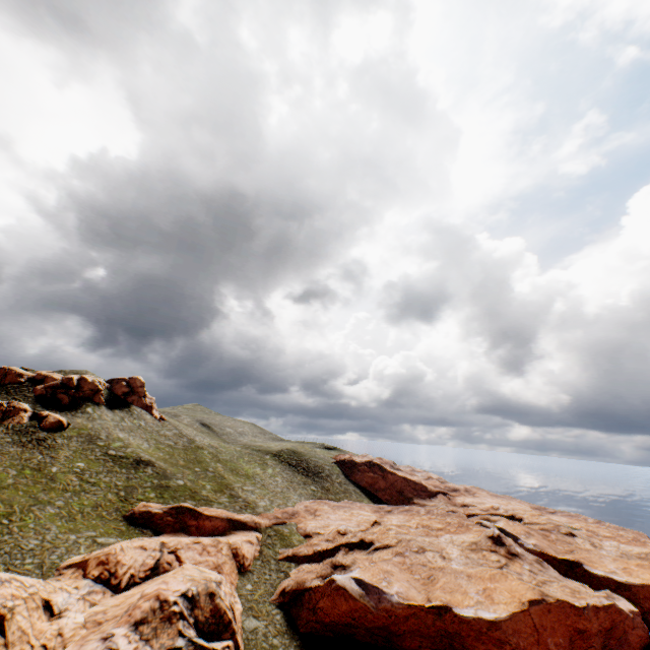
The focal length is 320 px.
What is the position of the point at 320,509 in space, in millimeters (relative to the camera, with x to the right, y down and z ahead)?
(-814, 32826, 57875)

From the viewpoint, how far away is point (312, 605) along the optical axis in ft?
111

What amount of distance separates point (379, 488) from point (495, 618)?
48.3 meters

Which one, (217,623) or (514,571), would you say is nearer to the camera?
(217,623)

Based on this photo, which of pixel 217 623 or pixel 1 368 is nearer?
pixel 217 623

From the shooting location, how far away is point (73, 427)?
5669 centimetres

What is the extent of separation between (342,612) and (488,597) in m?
15.2

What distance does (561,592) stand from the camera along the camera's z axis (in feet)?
127

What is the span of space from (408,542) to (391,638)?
12292mm

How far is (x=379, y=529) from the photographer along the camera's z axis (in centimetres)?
4762

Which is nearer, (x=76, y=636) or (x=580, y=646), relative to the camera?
(x=76, y=636)

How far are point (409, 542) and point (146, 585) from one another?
3172cm

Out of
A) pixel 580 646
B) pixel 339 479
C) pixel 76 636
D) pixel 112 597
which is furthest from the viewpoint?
pixel 339 479

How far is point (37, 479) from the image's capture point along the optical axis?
1676 inches

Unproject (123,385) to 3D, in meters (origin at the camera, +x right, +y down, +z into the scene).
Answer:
(-45.90, 13.76, 74.00)

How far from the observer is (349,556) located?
38.6 meters

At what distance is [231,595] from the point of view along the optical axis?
30766 mm

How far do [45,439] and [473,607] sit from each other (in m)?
62.4

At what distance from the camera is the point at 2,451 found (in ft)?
150

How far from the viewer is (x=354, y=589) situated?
33344mm

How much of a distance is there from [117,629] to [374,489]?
62720mm

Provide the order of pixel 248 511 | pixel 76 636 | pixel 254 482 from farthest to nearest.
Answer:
pixel 254 482
pixel 248 511
pixel 76 636

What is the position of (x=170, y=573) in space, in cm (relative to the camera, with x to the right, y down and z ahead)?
(-1449, 2323, 3041)
